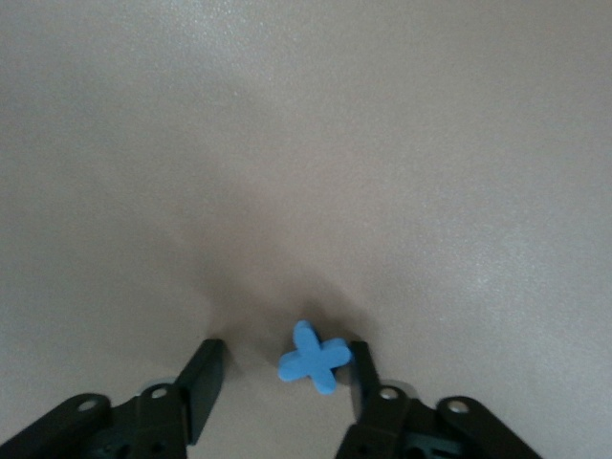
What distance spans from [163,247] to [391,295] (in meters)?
0.09

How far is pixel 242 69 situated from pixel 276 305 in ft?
0.30

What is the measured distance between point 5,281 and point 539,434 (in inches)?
8.99

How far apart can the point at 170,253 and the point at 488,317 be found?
12.9 centimetres

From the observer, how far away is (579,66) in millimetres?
136

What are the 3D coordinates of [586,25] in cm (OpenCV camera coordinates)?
(10.1, -7.6, 13.4)

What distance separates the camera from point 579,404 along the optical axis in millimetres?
154

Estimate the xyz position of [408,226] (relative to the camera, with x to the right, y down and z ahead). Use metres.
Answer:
(0.039, -0.003, 0.144)

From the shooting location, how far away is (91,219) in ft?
0.47

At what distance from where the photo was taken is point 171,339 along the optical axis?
149 mm

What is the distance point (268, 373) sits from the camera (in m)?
0.15

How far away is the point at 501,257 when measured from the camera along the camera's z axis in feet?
0.48

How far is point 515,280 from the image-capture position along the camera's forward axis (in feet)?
0.48

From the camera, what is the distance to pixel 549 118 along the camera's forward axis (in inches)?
5.46

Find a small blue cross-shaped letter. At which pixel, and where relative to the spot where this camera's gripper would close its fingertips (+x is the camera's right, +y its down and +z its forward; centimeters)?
(315, 358), offset (1.3, -1.5, -2.4)
